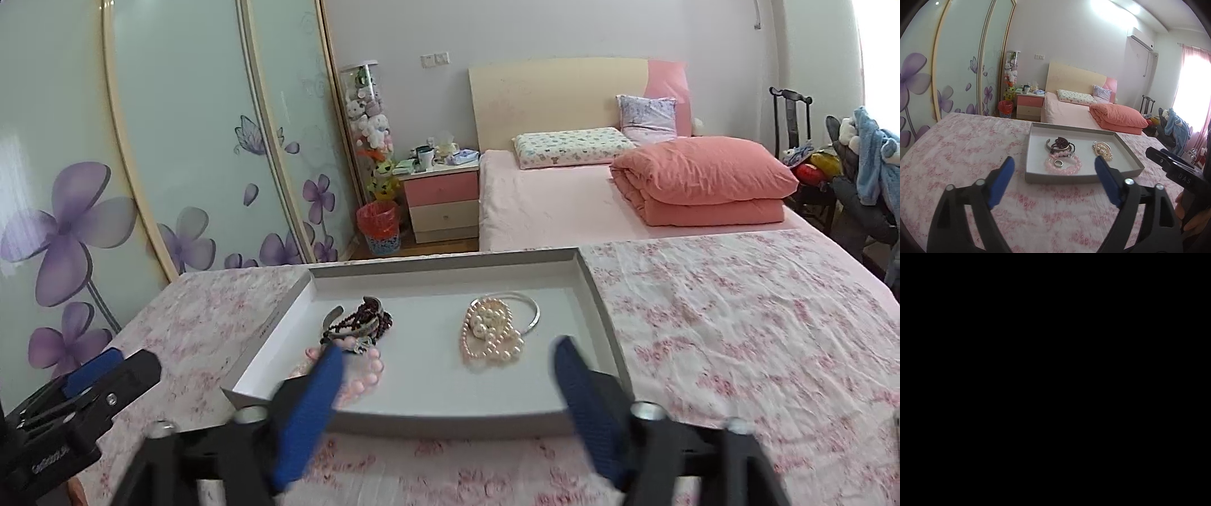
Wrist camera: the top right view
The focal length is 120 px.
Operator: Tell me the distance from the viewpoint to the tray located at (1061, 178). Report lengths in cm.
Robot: The tray located at (1061, 178) has a depth from the camera of 21.9cm.
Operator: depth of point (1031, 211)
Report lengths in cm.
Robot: Point (1031, 211) lies at roughly 16.8cm from the camera.
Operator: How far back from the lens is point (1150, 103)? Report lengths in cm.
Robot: In this image, the depth of point (1150, 103) is roughly 213.2cm.
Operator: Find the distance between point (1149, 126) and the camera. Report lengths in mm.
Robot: In camera coordinates, point (1149, 126) has a depth of 1876mm.
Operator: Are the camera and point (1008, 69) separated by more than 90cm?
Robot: yes
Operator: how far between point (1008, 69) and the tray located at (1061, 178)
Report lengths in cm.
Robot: The straight-line distance between point (1008, 69) and the tray located at (1061, 178) is 203.1cm.
